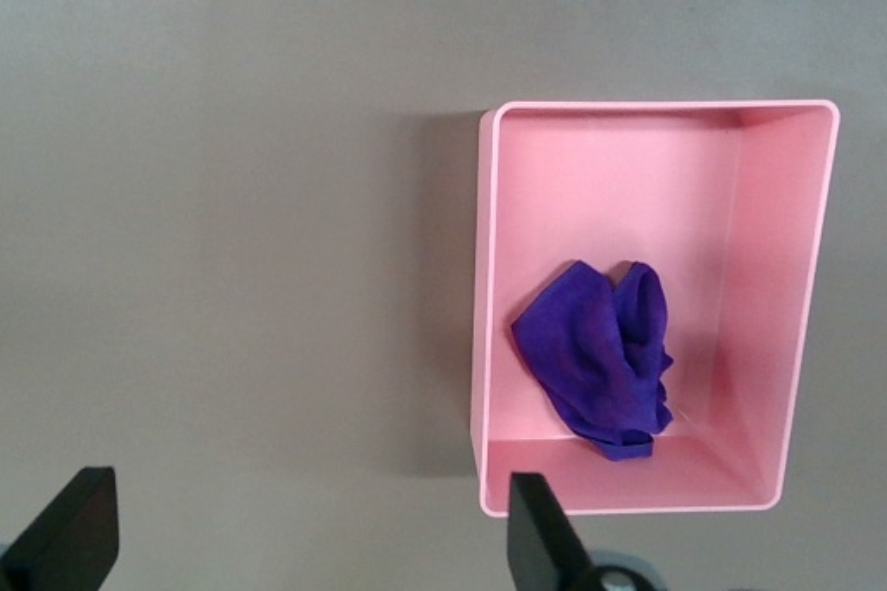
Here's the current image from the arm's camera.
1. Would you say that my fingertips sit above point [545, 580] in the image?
Yes.
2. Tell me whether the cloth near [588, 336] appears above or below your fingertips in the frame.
The cloth near [588, 336] appears above the fingertips in the frame.
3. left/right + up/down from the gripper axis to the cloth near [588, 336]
Go 20.1 centimeters to the right and 6.2 centimeters down.
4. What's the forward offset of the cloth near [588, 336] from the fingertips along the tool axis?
About 38.3 centimeters.
